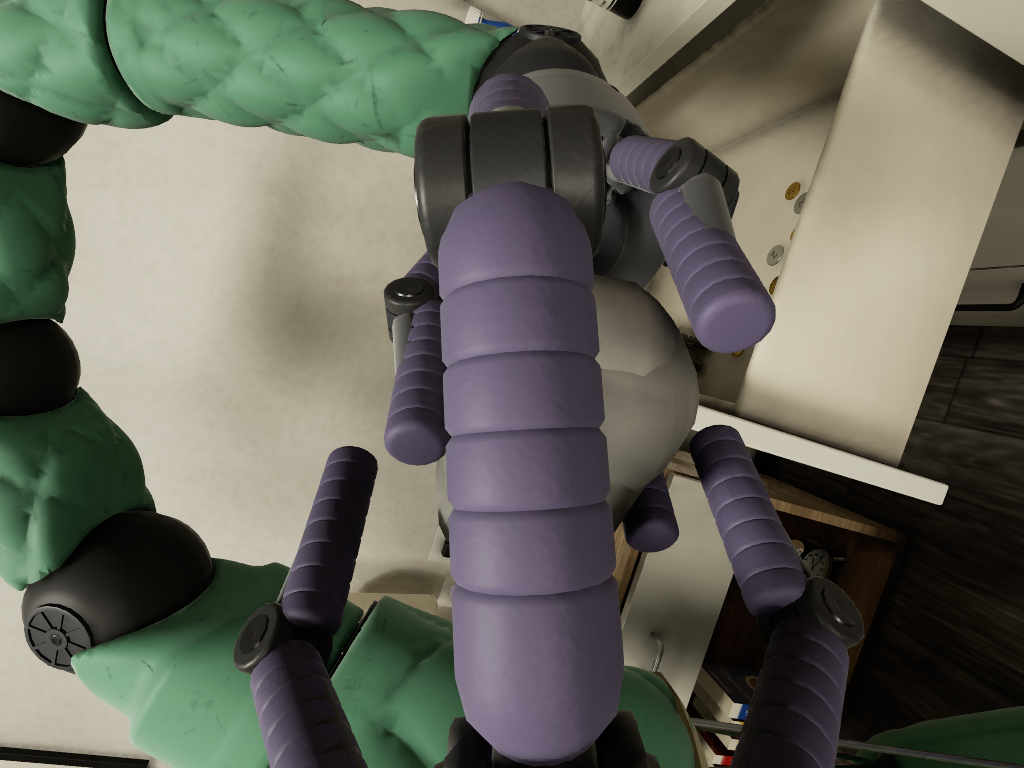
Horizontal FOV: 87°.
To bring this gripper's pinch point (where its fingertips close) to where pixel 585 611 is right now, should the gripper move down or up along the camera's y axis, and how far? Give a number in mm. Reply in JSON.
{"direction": "down", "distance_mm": 20}

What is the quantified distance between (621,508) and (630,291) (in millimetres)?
46

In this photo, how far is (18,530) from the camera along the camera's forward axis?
1.163 ft

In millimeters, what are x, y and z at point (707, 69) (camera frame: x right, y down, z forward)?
(235, -378, 652)

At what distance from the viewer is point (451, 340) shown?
44 millimetres

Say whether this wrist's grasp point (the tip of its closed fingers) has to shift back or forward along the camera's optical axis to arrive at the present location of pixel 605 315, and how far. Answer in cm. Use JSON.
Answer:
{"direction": "back", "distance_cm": 3.2}

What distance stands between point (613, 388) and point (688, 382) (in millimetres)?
17

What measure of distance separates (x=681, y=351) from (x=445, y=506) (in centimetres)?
6.6

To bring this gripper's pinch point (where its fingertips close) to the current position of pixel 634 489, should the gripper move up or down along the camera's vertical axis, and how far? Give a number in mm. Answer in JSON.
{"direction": "down", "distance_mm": 26}

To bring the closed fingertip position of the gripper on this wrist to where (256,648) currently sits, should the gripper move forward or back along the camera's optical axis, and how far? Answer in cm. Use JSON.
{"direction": "back", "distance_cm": 2.2}

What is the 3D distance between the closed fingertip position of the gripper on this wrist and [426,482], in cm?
111.3

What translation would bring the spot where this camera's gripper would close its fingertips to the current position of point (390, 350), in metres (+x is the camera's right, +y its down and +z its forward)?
(-0.261, -0.067, 1.018)

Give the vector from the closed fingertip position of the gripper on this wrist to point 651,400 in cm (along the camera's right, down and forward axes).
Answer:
(2.2, 0.7, -3.3)

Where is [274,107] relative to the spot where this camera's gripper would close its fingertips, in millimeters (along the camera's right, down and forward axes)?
(-134, -148, 165)

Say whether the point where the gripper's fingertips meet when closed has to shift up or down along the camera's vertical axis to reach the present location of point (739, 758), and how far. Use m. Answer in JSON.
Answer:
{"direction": "down", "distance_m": 0.063}

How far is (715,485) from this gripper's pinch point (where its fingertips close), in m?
0.06

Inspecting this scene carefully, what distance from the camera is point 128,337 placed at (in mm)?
1035

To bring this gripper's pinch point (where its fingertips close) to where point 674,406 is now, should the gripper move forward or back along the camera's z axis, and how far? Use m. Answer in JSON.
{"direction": "back", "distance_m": 0.031}

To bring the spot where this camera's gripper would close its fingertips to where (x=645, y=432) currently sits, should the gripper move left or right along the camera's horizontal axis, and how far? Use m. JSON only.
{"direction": "right", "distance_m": 0.021}

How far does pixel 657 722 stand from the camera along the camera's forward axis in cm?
36.6
